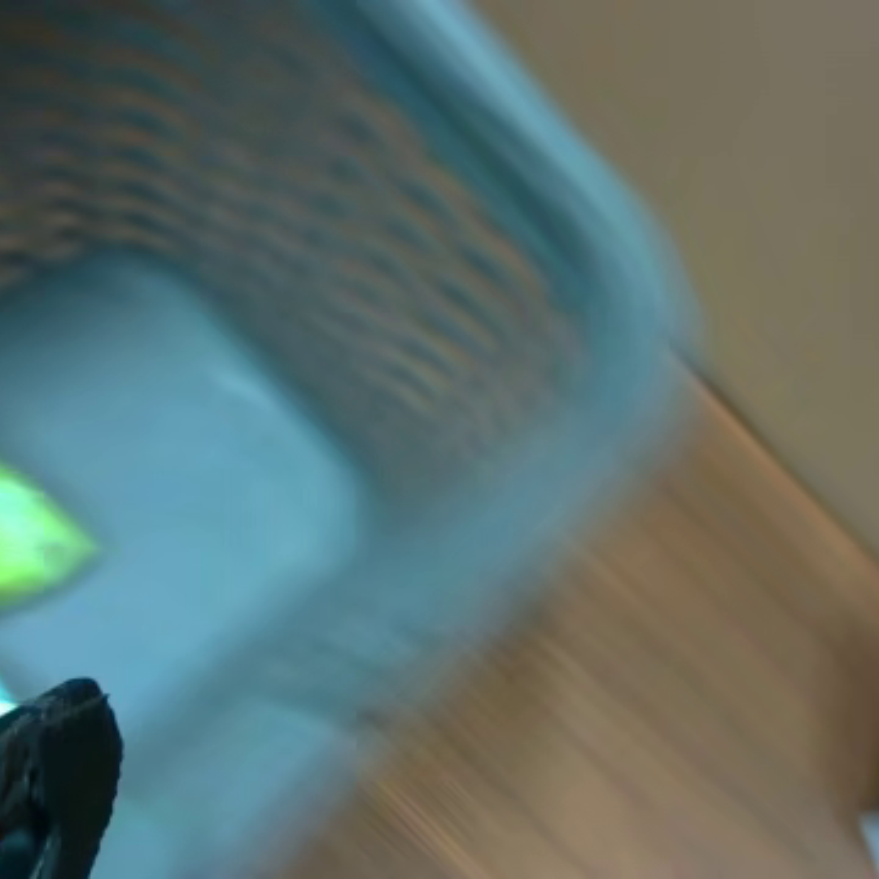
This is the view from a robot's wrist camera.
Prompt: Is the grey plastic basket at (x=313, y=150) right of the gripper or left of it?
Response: Confirmed: left.

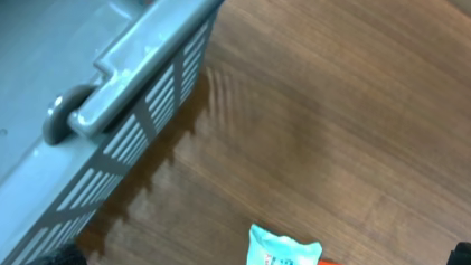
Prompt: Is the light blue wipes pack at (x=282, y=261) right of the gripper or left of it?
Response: Confirmed: right.

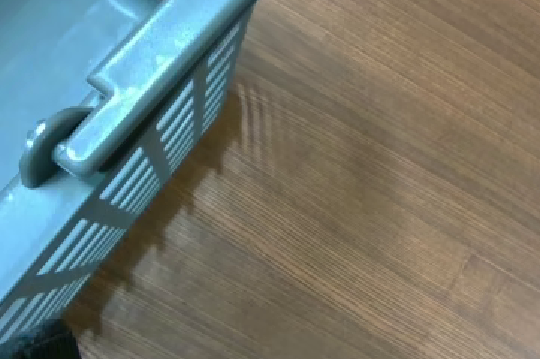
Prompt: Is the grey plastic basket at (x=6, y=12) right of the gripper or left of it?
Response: Confirmed: left.

